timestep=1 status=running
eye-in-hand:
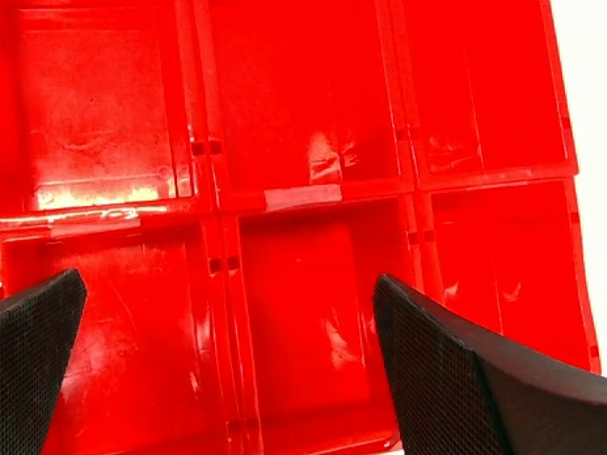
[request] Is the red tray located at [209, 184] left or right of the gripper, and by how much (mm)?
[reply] 15 left
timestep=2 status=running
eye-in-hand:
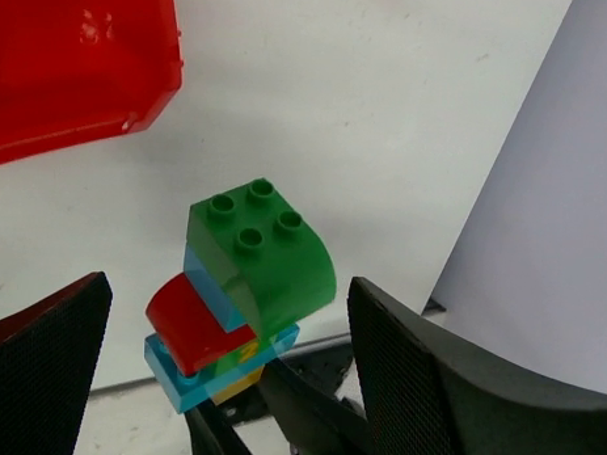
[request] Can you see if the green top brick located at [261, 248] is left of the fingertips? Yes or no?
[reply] No
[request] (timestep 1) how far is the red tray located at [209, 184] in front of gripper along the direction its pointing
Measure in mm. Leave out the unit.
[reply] 108
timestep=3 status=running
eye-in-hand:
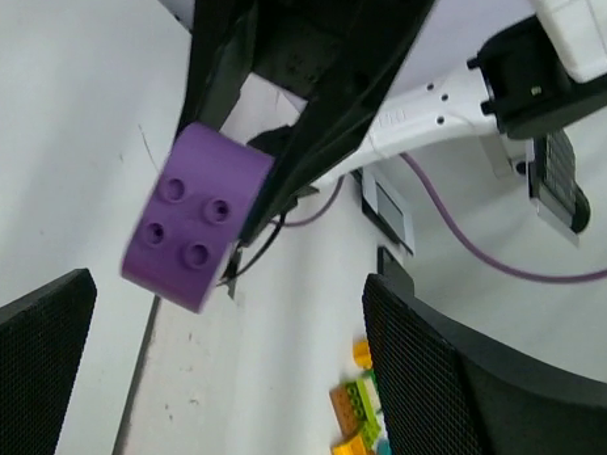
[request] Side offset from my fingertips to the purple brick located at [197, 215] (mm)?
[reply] 10 left
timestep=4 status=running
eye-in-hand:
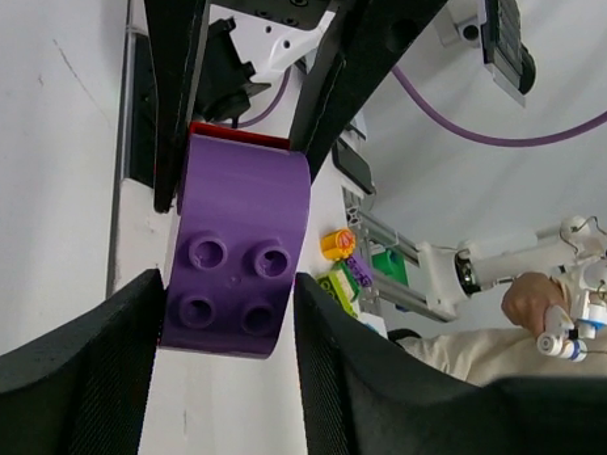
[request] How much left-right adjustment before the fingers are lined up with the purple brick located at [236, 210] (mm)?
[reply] 4 right
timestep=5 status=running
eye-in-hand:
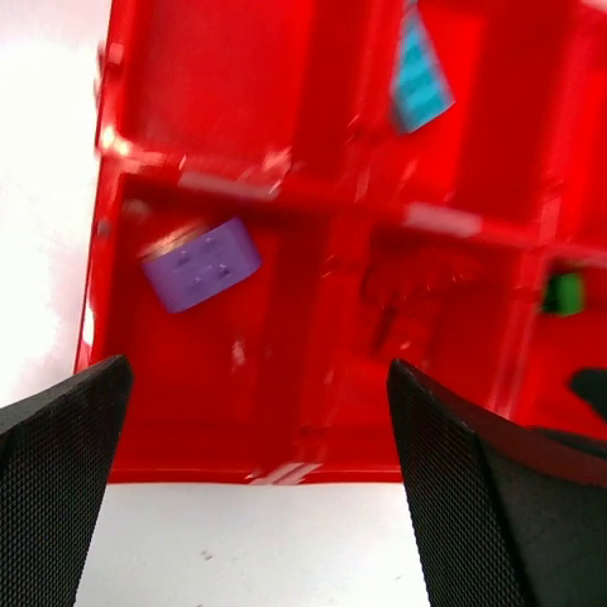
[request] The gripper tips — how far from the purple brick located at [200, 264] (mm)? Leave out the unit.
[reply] 129
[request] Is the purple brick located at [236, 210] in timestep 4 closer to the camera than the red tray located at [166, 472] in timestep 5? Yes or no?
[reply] Yes
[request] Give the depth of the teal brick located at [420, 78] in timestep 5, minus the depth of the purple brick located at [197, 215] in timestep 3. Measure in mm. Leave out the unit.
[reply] 133
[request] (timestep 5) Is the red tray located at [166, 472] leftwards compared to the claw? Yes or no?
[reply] Yes
